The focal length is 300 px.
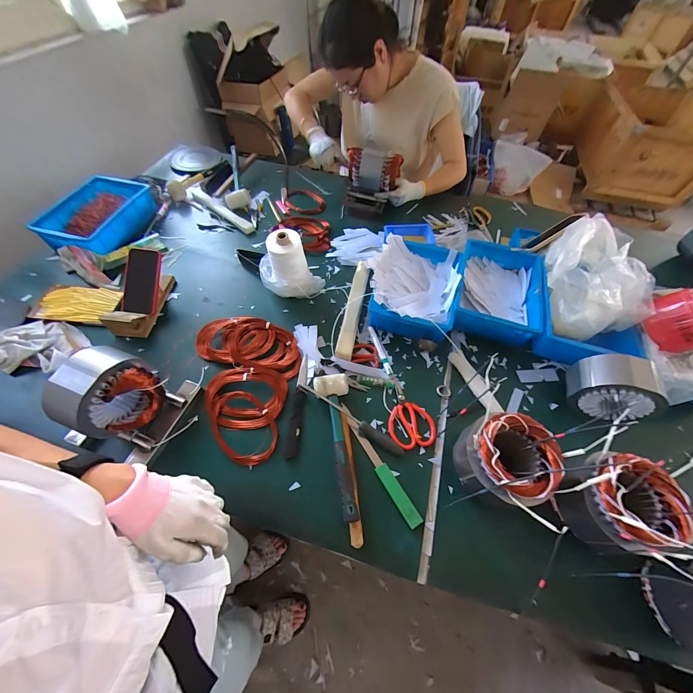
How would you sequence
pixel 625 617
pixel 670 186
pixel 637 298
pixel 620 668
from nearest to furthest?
pixel 625 617, pixel 637 298, pixel 620 668, pixel 670 186

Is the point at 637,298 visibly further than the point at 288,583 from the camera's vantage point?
No

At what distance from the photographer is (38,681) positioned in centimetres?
17.2

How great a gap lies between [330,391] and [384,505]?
0.783 feet

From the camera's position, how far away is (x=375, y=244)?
37.04 inches

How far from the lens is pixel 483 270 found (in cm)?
82.3

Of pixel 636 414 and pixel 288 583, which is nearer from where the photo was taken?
pixel 636 414

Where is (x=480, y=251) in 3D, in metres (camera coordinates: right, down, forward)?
(0.372, -0.265, 0.841)

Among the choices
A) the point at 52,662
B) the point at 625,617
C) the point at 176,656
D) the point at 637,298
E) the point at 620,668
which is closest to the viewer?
the point at 52,662

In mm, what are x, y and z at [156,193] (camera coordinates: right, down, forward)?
(-601, -484, 960)

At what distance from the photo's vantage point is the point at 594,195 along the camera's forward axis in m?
2.139

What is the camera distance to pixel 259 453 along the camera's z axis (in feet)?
1.956

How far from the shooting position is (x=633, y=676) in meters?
0.839

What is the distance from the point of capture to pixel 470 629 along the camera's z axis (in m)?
1.038

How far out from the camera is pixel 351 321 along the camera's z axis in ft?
2.447

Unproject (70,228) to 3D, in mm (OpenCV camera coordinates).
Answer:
(-749, -319, 821)

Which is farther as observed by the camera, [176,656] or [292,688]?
[292,688]

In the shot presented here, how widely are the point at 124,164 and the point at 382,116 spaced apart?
1.037 metres

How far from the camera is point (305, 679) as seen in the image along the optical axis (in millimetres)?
940

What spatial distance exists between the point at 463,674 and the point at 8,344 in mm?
1549

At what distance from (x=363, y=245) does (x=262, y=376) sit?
51.8 cm

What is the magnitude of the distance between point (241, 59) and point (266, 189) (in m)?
0.722

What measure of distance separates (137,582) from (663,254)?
173.6 cm
